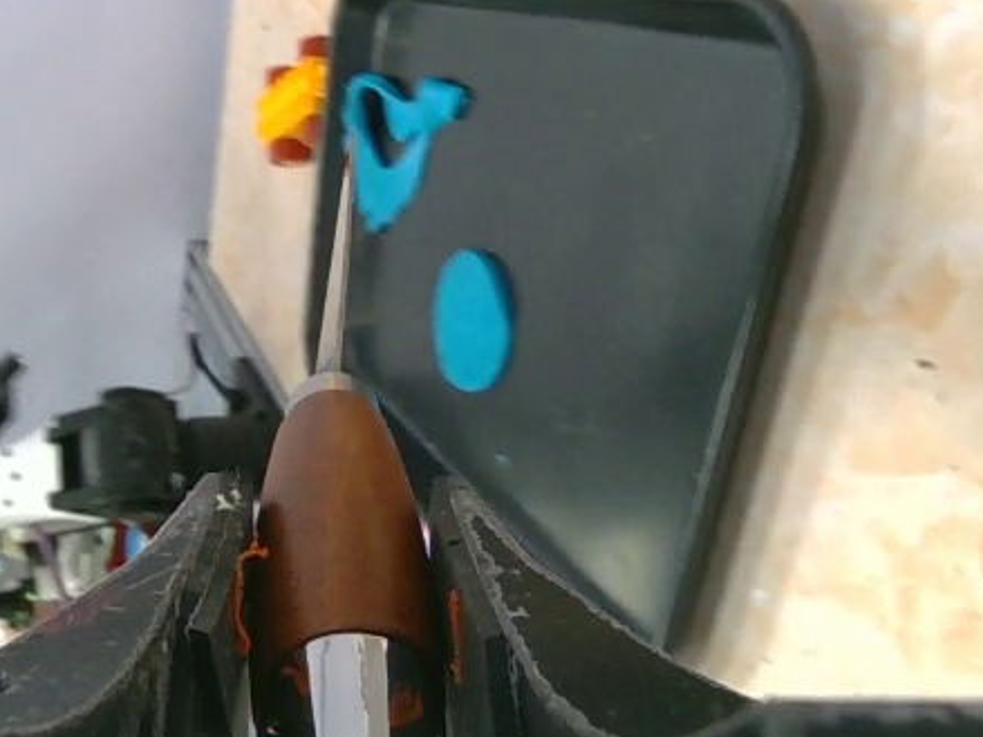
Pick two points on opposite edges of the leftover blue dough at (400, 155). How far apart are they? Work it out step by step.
Real size ≈ 6.5 cm
Endpoints: (395, 220), (406, 95)
Apparent size = √((406 - 395)² + (220 - 95)²) = 125 px
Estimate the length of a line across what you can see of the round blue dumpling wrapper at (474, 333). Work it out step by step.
Real size ≈ 6.4 cm
Endpoints: (474, 249), (474, 390)
Apparent size = 390 - 249 = 141 px
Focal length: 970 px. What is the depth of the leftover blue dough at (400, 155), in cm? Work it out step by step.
Depth = focal length · real size / apparent size = 970 · 6.5 / 125 = 50.4 cm
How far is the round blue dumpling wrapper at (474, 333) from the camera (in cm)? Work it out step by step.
Depth = focal length · real size / apparent size = 970 · 6.4 / 141 = 44.0 cm
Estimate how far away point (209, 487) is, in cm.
13.6
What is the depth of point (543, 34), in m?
0.389
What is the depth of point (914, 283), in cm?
24.3
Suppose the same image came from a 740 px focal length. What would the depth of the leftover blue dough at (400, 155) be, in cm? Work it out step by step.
Depth = focal length · real size / apparent size = 740 · 6.5 / 125 = 38.5 cm
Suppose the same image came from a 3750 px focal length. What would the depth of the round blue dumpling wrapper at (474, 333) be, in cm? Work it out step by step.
Depth = focal length · real size / apparent size = 3750 · 6.4 / 141 = 170.2 cm
